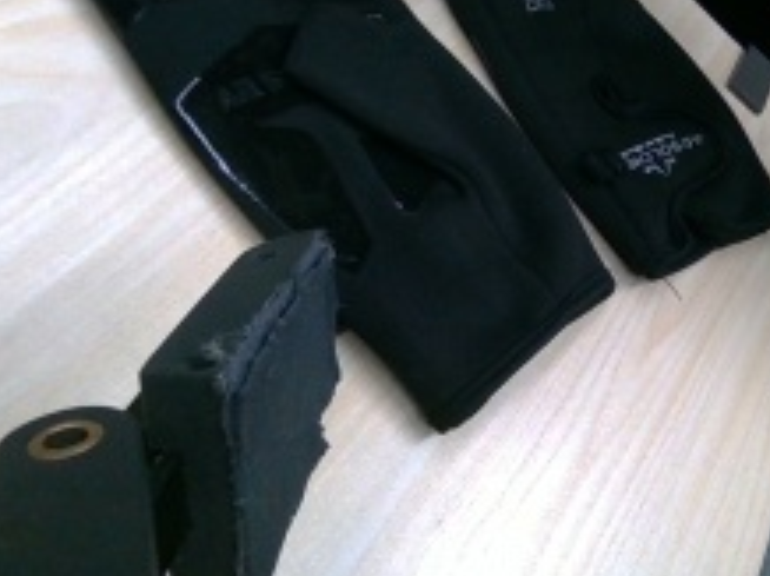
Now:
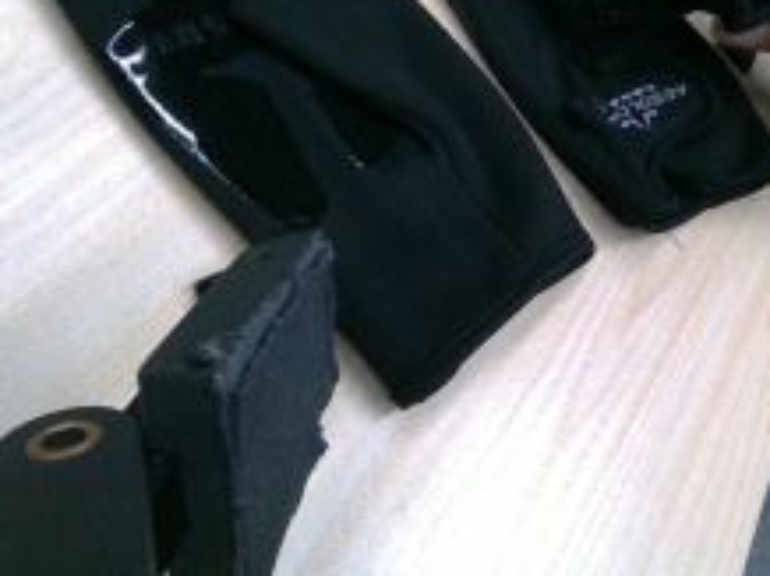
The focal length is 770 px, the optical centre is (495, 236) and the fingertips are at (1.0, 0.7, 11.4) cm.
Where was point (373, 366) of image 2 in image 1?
[413, 394]
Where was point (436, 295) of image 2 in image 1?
[470, 328]
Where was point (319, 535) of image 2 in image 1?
[365, 548]
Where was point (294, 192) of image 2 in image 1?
[343, 233]
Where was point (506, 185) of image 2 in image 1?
[534, 226]
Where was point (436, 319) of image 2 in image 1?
[471, 351]
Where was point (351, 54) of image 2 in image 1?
[392, 105]
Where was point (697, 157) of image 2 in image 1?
[710, 202]
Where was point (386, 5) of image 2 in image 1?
[423, 58]
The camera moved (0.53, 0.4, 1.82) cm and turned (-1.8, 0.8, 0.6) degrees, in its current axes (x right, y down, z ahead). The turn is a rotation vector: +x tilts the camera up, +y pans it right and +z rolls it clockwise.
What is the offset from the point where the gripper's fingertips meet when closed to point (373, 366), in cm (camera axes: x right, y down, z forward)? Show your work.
In image 1: (413, 394)
Lens distortion: small
With the camera's turn undone = (413, 394) rotated by (1.8, -0.8, -0.6) degrees = (404, 370)
Disparity in x = 404 − 373 = 31 px
Pixels from centre = 404 − 495 = -91 px
Depth = (focal length × move right − pixels from centre × move ahead) ÷ disparity = (770 × 0.53 − (-91) × 1.82) ÷ 31 = (408.1 − (-165.62)) ÷ 31 = 573.72 ÷ 31 = 18.5 cm
Right of the camera = (x − centre x) × depth ÷ focal length = (373 − 495) × 18.5 ÷ 770 = -2.9 cm
Down from the camera = (y − centre y) × depth ÷ focal length = (366 − 236) × 18.5 ÷ 770 = 3.1 cm
From the fingertips = (right, down, depth) − fingertips = (-2.9, 3.1, 18.5) − (1.0, 0.7, 11.4) = (-3.9, 2.4, 7.1) cm
Between the fingers? no
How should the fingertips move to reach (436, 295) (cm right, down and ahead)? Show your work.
In image 1: (470, 328)
Lens distortion: small
With the camera's turn undone = (470, 328) rotated by (1.8, -0.8, -0.6) degrees = (460, 304)
Disparity in x = 460 − 436 = 24 px
Pixels from centre = 460 − 495 = -35 px
Depth = (focal length × move right − pixels from centre × move ahead) ÷ disparity = (770 × 0.53 − (-35) × 1.82) ÷ 24 = (408.1 − (-63.7)) ÷ 24 = 471.8 ÷ 24 = 19.7 cm
Right of the camera = (x − centre x) × depth ÷ focal length = (436 − 495) × 19.7 ÷ 770 = -1.5 cm
Down from the camera = (y − centre y) × depth ÷ focal length = (295 − 236) × 19.7 ÷ 770 = 1.5 cm
From the fingertips = (right, down, depth) − fingertips = (-1.5, 1.5, 19.7) − (1.0, 0.7, 11.4) = (-2.5, 0.8, 8.3) cm
Between the fingers? no
